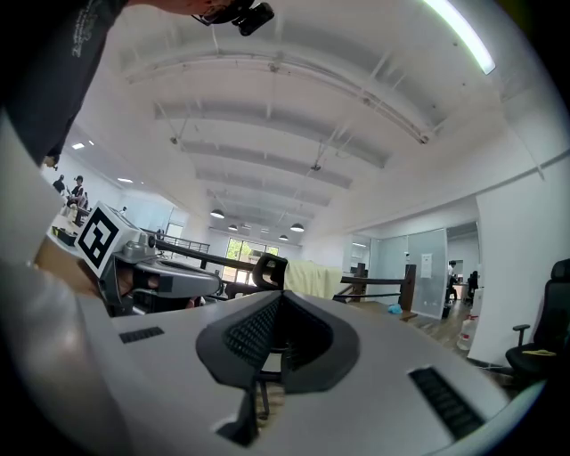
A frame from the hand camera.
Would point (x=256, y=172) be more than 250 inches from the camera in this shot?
no
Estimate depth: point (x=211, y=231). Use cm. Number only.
571.2
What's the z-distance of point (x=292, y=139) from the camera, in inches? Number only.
106.6
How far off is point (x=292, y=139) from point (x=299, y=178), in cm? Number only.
141.7
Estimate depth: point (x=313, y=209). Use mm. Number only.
5601
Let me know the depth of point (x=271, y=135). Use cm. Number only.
269.8
